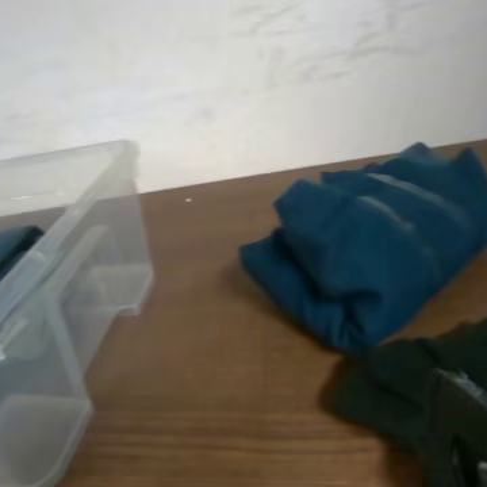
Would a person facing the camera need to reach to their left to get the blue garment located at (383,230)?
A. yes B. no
A.
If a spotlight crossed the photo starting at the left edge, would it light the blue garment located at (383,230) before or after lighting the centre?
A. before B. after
B.
